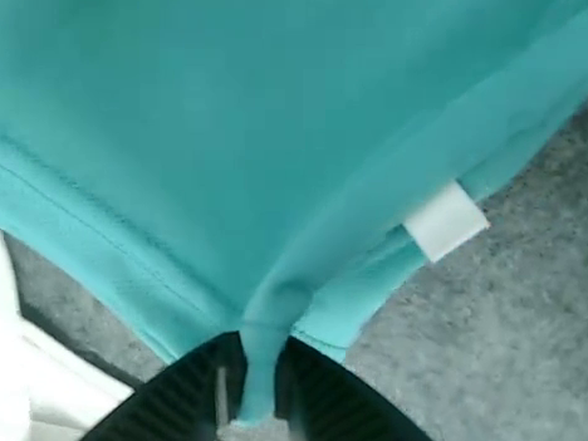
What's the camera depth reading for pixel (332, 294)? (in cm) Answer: It's roughly 16.0 cm from the lens.
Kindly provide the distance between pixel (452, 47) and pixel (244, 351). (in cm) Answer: They're about 8.9 cm apart.
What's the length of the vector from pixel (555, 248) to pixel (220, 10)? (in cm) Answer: Roughly 11.8 cm in a straight line.
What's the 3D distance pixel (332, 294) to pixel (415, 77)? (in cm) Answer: It's about 6.2 cm.
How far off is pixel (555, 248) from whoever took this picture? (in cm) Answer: Close to 17.3 cm.
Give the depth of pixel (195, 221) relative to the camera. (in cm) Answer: Approximately 15.4 cm.
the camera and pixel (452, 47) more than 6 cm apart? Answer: Yes.
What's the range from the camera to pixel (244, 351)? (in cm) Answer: Its depth is about 12.5 cm.
